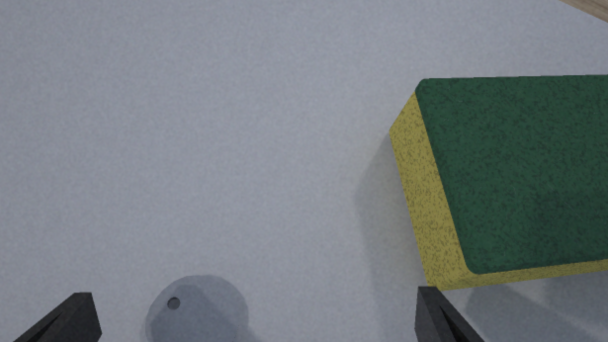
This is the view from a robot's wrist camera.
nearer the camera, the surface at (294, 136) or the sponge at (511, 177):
The sponge at (511, 177).
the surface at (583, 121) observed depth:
0.155 meters.
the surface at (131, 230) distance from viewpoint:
0.149 meters.
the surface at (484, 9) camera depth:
0.226 meters.
